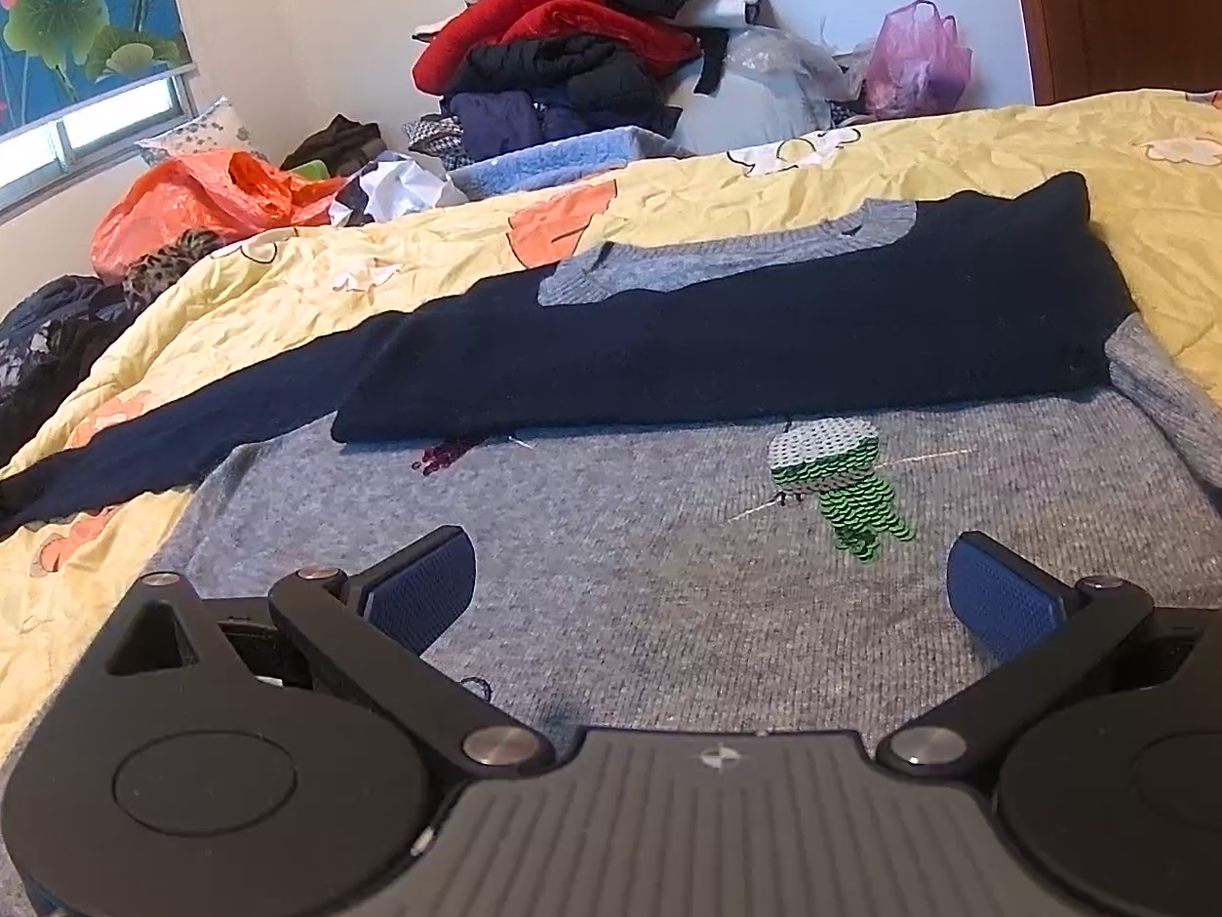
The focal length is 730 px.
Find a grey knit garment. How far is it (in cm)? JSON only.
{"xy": [599, 271], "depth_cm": 40.3}
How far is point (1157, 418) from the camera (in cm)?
18.0
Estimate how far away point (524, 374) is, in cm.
29.1
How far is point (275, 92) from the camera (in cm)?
233.1
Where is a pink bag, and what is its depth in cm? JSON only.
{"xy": [919, 73], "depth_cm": 178.0}
